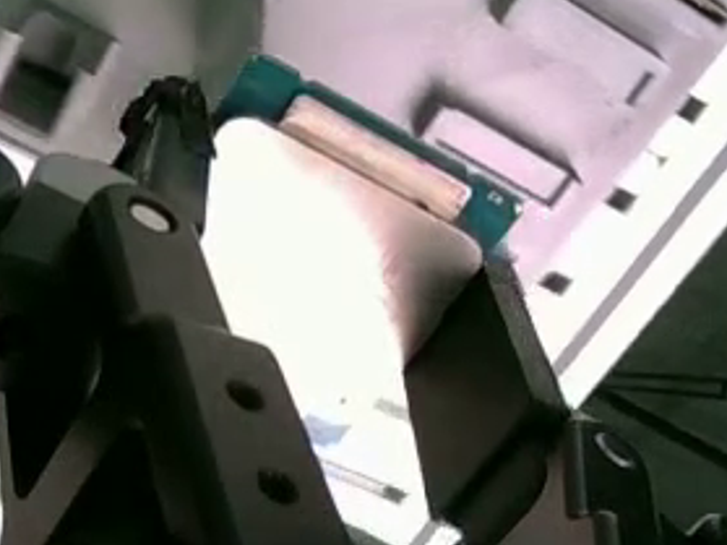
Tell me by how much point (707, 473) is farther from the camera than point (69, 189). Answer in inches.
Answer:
55.7 inches behind.
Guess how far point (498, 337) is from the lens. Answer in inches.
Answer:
I'd say 5.7 inches.
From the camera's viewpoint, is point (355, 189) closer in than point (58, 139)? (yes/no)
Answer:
Yes.
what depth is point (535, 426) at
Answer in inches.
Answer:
I'd say 5.2 inches.
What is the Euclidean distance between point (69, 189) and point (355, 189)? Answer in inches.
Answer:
Close to 1.7 inches.
